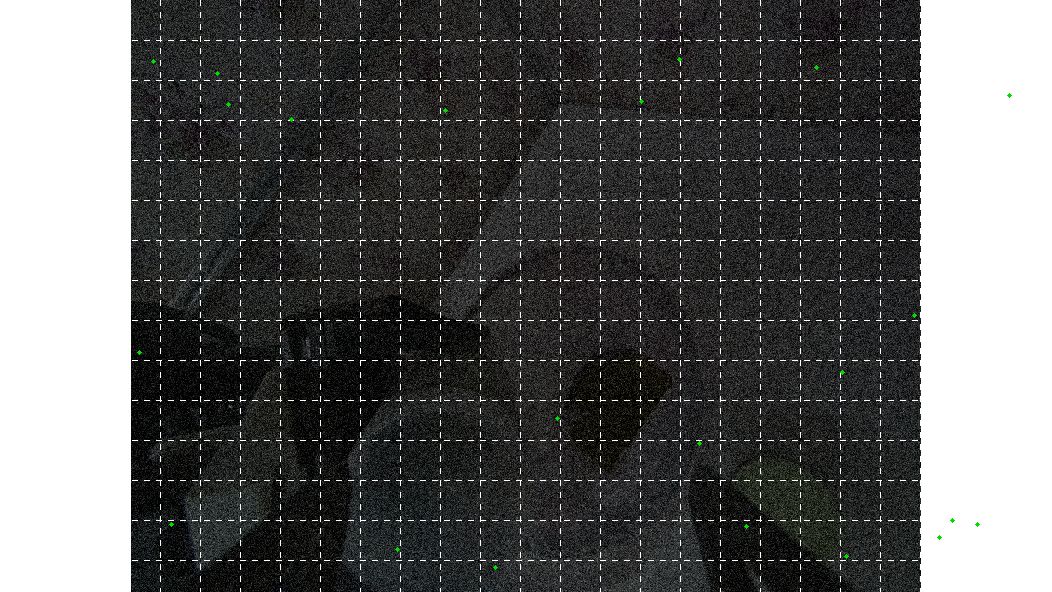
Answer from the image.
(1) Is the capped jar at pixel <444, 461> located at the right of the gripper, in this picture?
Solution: no
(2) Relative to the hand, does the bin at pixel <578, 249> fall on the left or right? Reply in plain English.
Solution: For the bin at pixel <578, 249>, it's right.
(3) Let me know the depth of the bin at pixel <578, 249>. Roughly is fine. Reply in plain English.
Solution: 0.30m from the camera.
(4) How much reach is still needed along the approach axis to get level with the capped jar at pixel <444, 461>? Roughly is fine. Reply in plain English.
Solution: Estimated 0.01m.
